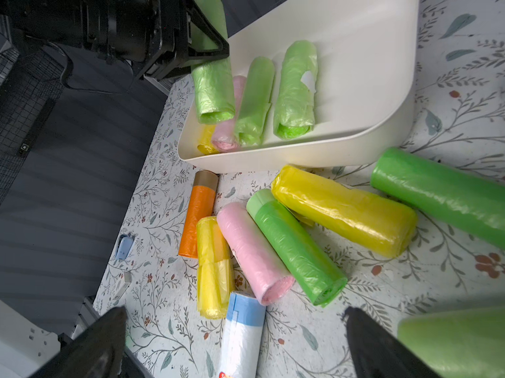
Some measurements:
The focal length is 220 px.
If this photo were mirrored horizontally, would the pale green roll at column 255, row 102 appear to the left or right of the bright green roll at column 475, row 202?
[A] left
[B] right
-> B
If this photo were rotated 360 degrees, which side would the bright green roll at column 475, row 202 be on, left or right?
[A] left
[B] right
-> B
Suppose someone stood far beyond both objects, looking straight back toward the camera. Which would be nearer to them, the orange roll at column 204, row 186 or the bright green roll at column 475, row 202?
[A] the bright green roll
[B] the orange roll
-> B
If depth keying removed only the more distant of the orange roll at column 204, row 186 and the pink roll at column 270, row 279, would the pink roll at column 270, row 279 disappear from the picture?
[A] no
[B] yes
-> A
